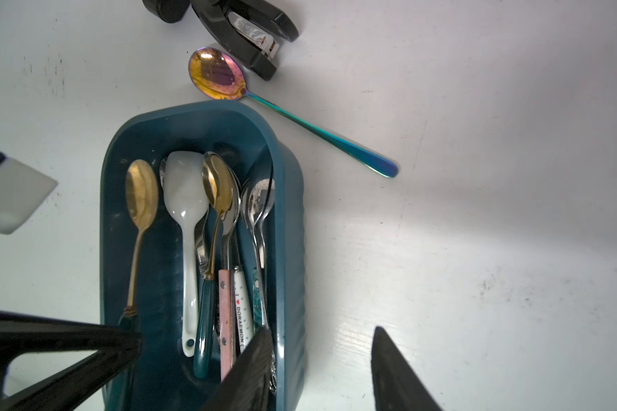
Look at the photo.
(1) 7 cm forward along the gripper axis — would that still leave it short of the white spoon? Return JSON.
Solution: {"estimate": true}
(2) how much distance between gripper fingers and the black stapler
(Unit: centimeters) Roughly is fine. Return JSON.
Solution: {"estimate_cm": 22}
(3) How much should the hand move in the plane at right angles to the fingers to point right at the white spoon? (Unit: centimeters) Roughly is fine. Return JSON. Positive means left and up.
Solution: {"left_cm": 12, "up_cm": 0}
